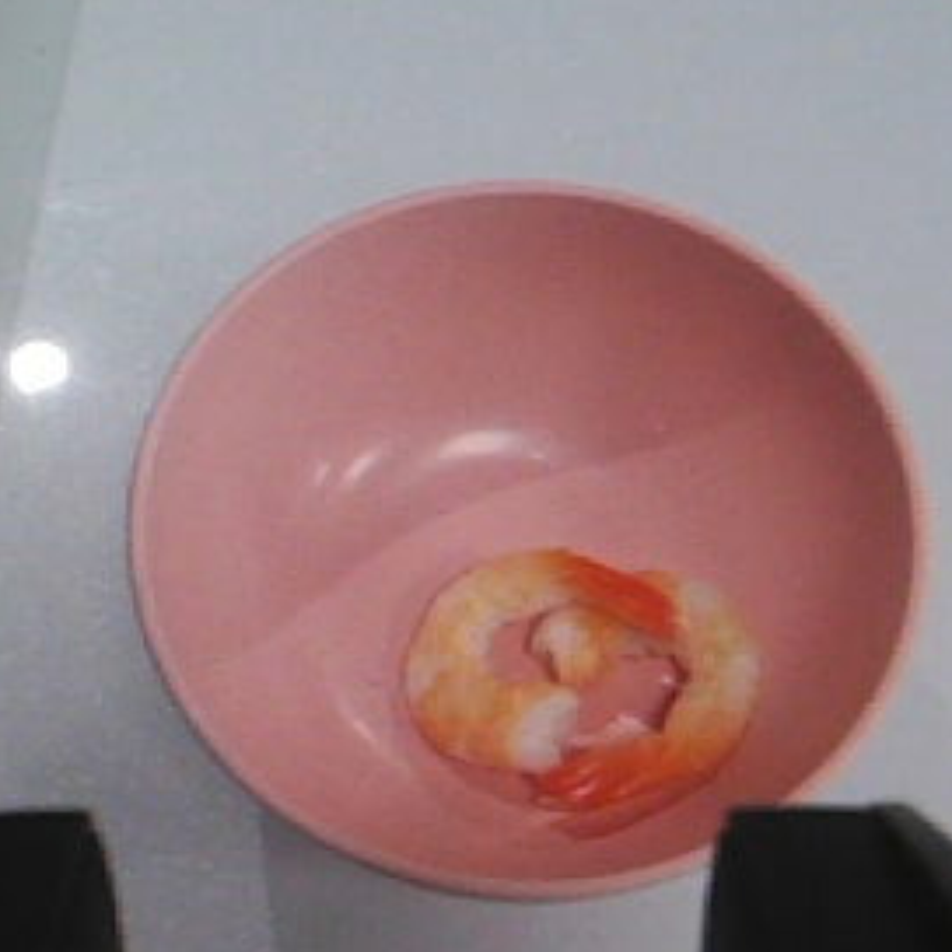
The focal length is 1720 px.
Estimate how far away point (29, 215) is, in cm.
39.8
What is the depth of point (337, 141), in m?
0.41
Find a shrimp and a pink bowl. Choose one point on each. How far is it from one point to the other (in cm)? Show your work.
Shrimp: at (477, 715), depth ≈ 32.3 cm
Pink bowl: at (502, 365), depth ≈ 34.1 cm
Gap across the image ≈ 6.7 cm
Depth gap = 34.1 - 32.3 = 1.8 cm
Straight-line distance = sqrt(gap across the image^2 + depth gap^2) = sqrt(6.7^2 + 1.8^2) = 6.9 cm
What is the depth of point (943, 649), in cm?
34.2
